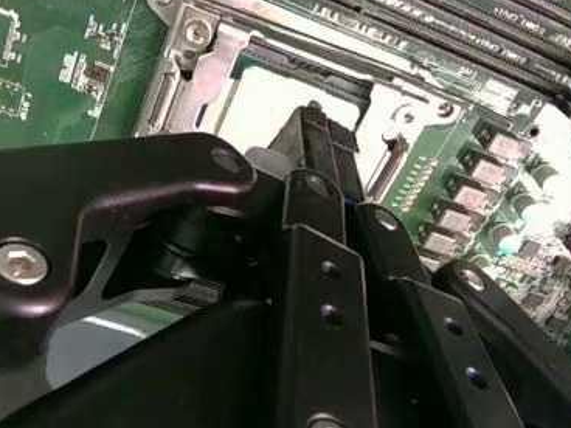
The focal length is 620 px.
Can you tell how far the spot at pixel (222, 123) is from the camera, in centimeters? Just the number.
18.6

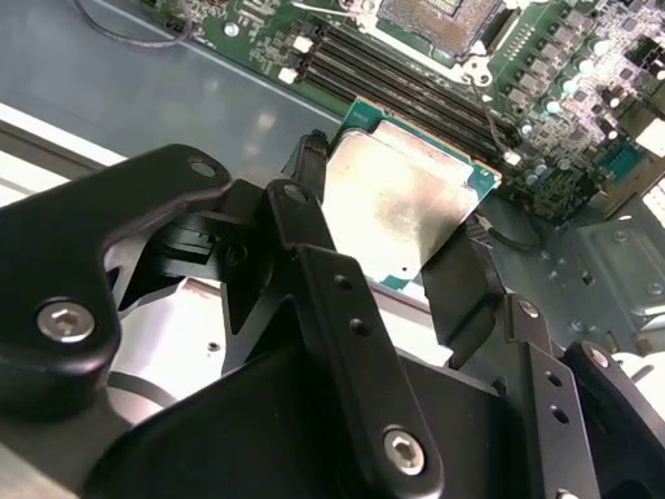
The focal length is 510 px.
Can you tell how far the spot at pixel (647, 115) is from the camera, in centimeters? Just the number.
29.1

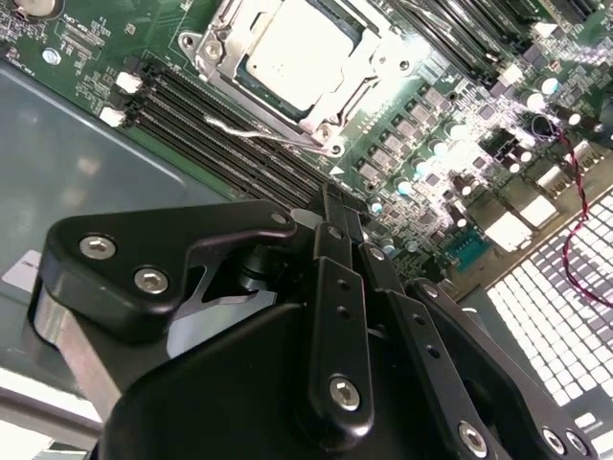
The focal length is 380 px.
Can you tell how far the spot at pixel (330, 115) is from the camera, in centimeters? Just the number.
20.3

